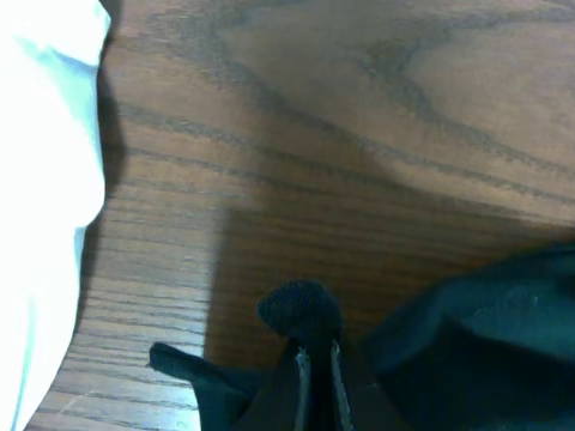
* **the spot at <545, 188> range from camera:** 171 mm
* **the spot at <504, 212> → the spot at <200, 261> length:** 142 mm
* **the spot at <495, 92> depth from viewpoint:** 170 mm
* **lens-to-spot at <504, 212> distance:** 172 mm
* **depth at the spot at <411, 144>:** 173 mm
